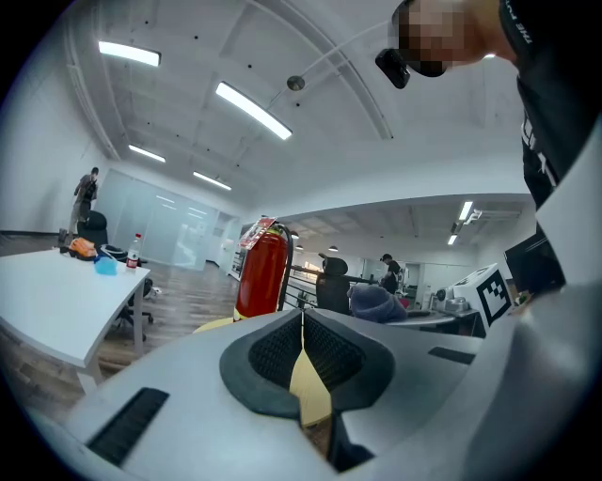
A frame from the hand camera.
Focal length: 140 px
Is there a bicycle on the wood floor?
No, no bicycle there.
Tell me the distance between point 278,237 and point 201,166. In m, please.
5.66 meters.
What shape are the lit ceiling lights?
Long, thin rectangles
Not the pixel distance, the real one: how far is point 384,220 from the red extinguisher at 261,271, in m?
5.35 meters.
depth from camera for point 384,220
In m, please.
4.69 meters.
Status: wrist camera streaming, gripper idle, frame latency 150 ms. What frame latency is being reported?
The reported frame latency is 150 ms.
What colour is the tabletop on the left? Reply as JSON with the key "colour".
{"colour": "white"}
